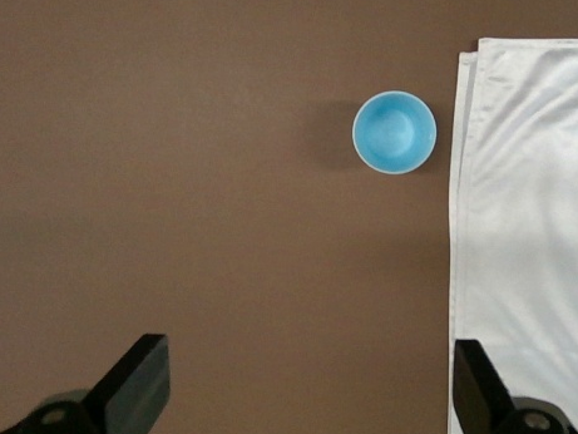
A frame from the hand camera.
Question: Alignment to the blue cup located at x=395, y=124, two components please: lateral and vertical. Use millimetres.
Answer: I'd say 67 millimetres to the right and 87 millimetres up.

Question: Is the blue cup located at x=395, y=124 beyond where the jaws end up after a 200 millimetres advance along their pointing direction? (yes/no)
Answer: yes

